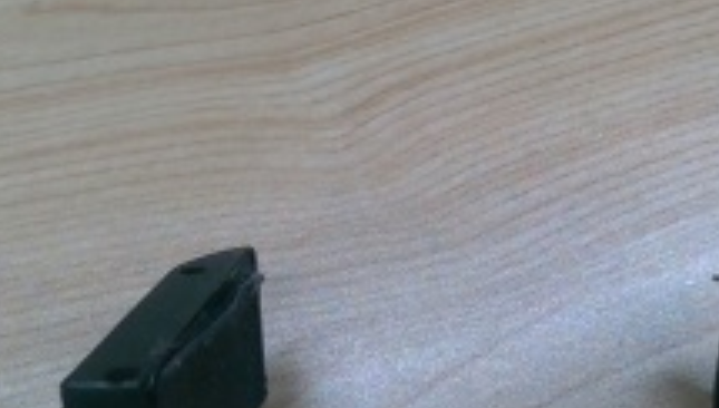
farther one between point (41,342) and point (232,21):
point (232,21)
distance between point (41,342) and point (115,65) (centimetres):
6
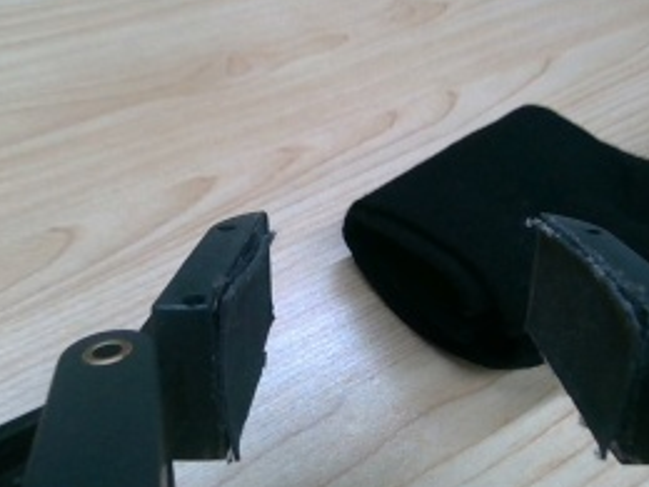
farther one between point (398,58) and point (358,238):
point (398,58)
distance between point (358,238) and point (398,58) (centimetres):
12
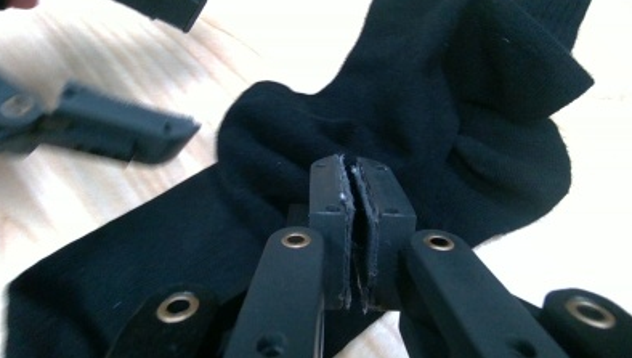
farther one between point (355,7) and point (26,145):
point (355,7)
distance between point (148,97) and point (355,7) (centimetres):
12
